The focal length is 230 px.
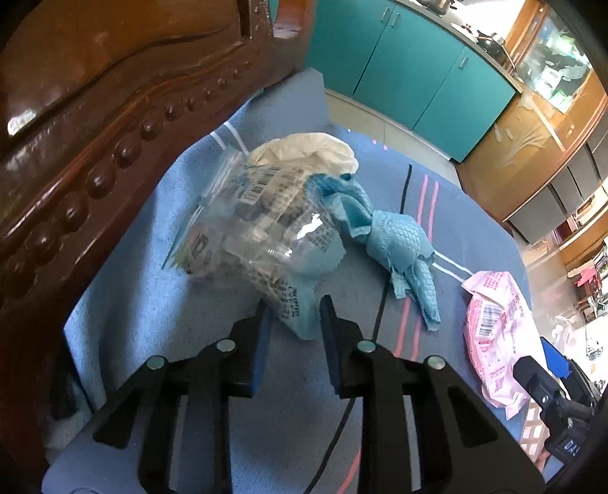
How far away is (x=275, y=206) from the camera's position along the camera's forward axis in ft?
0.315

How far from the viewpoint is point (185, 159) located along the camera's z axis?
0.146 meters

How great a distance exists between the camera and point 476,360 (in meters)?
0.120

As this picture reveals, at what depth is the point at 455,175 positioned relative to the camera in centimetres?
121.6

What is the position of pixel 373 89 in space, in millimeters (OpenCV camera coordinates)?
(470, -914, 1104)

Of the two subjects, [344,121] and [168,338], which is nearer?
[168,338]

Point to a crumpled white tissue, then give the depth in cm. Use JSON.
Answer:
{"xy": [304, 150], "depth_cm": 12.8}

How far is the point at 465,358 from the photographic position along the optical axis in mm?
135

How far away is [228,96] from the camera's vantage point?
4.19 inches

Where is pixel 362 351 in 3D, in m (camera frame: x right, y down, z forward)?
(0.024, 0.038, 0.074)

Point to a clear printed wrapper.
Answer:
[262,232]

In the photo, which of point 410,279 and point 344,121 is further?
point 344,121

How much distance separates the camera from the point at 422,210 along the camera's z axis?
0.651 ft

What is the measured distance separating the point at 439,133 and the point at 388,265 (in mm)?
1514

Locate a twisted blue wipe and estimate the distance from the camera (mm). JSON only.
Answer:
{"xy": [399, 243], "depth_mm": 135}

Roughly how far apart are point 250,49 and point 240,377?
165mm

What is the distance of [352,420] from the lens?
0.102m

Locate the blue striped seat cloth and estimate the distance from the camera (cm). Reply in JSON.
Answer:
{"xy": [288, 393], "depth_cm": 10.5}

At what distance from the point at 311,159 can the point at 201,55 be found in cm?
8.4

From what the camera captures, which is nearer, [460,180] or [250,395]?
[250,395]

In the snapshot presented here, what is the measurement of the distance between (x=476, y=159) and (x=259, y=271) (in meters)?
1.635
